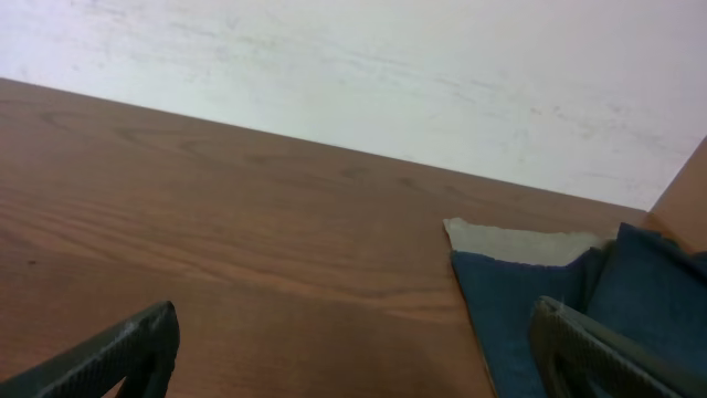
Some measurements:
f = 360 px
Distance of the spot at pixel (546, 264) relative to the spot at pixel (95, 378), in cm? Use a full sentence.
The real-world distance between the spot at pixel (95, 378) and the spot at pixel (546, 264) is approximately 45.8 cm.
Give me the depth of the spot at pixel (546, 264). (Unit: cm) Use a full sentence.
The spot at pixel (546, 264) appears at a camera distance of 42.4 cm.
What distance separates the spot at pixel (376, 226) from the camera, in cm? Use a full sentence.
Along the camera's viewing axis, the spot at pixel (376, 226) is 43.5 cm out.
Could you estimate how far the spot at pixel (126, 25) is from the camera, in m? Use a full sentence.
The distance from the camera to the spot at pixel (126, 25) is 0.538 m.
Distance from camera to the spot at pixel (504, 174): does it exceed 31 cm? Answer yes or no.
yes
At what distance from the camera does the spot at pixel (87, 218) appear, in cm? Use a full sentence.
Along the camera's viewing axis, the spot at pixel (87, 218) is 35.0 cm out.
